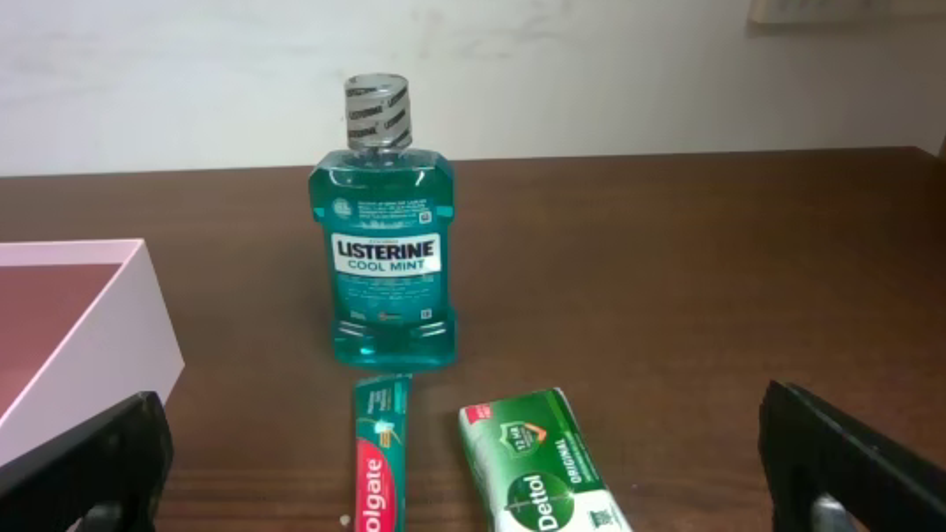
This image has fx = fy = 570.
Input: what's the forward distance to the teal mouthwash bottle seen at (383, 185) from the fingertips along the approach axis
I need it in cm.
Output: 20.5 centimetres
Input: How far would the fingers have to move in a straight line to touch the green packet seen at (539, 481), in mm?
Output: 184 millimetres
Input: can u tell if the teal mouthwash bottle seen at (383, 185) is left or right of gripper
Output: left
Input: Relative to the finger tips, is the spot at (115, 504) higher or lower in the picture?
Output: lower
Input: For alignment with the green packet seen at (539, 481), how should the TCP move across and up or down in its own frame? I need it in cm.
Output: 4.3 centimetres to the right, 14.2 centimetres down
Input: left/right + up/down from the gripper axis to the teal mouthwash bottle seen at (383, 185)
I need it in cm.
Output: 3.2 centimetres to the left, 4.0 centimetres down
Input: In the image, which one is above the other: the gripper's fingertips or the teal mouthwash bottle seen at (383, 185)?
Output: the teal mouthwash bottle seen at (383, 185)
